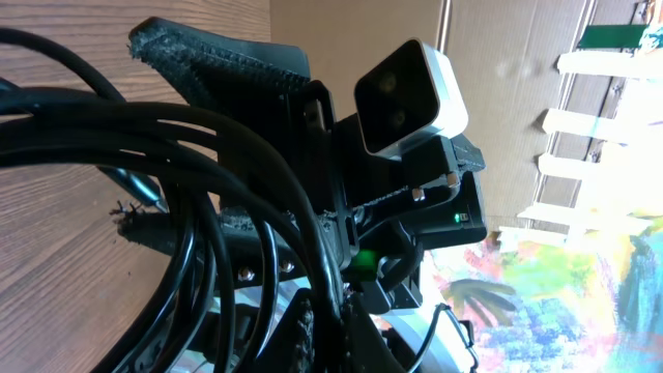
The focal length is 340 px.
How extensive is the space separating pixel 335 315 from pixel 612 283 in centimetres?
123.2

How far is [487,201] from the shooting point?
3.156 ft

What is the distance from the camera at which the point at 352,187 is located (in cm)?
17.9

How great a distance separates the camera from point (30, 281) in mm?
337

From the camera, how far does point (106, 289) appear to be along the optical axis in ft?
1.410

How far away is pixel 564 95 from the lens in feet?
2.663

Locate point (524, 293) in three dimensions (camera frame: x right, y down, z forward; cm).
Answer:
(60.8, 33.8, 105.8)

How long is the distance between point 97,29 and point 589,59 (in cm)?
95.4

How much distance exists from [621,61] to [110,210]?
3.429 feet

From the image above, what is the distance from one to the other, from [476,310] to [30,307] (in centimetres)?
115.0

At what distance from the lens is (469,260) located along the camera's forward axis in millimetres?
1056

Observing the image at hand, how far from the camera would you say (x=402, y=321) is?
1.177ft

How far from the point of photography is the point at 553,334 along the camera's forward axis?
1.086 meters

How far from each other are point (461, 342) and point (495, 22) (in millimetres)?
723

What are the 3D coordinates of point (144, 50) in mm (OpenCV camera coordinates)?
(-71, -51, 125)

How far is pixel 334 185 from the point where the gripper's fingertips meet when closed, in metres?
0.078

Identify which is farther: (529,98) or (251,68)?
(529,98)

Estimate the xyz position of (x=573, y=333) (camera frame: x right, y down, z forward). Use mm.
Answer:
(770, 468, 1066)

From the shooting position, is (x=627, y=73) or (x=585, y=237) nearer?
(x=627, y=73)

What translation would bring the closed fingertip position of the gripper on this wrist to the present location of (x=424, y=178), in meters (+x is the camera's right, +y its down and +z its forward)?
(0.043, -0.037, 0.059)

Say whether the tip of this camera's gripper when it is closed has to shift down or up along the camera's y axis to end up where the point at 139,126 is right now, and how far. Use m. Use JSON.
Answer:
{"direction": "up", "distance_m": 0.051}

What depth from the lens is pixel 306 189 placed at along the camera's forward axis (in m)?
0.167

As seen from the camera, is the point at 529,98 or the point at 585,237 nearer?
the point at 529,98

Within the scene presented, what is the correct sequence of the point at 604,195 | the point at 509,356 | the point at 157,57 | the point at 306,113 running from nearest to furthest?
the point at 157,57
the point at 306,113
the point at 604,195
the point at 509,356

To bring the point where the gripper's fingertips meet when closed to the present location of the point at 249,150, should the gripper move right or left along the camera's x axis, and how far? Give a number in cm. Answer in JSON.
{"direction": "left", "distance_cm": 2.4}

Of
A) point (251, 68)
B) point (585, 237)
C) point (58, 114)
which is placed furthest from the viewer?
point (585, 237)

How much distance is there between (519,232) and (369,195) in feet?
3.195
